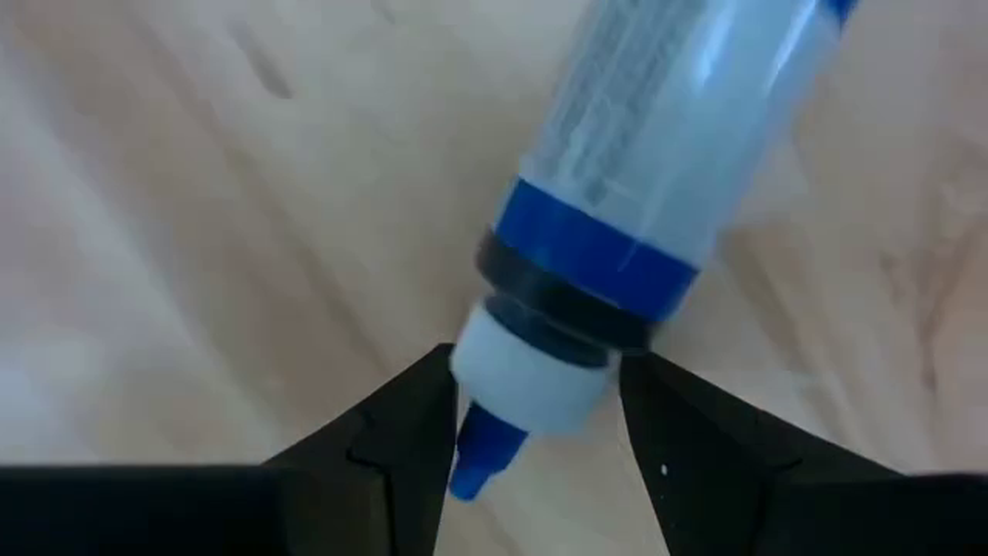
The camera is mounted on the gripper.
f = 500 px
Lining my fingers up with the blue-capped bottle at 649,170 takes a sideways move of 0.012 m to the right.
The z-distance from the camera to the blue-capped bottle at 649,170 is 0.072 m.
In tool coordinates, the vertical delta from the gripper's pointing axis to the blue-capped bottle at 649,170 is 0.045 m up.
